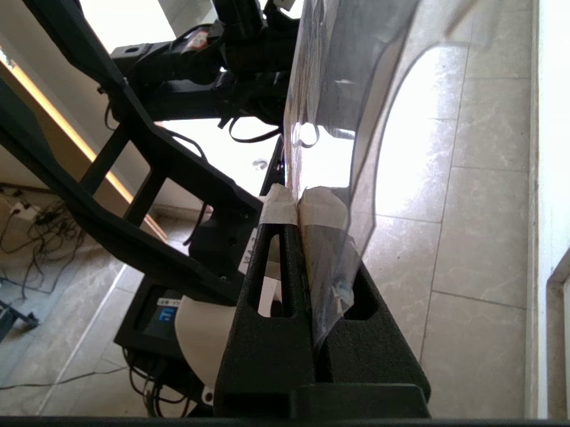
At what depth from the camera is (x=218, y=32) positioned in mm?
502

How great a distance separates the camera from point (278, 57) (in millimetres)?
492

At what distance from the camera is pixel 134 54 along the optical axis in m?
0.560

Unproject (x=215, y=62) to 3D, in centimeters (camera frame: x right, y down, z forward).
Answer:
(-9.7, -21.1, 53.4)

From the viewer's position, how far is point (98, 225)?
0.786ft

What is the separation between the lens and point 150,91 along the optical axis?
59.8 centimetres

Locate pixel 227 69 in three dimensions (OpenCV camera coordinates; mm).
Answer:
(-81, -205, 541)

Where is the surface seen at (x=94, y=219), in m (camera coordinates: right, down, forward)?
(-0.119, 0.003, 0.235)

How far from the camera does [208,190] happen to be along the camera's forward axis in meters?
0.317

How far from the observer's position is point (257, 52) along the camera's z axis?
49.8cm

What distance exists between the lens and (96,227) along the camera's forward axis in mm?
242

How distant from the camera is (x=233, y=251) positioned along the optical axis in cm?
30.1
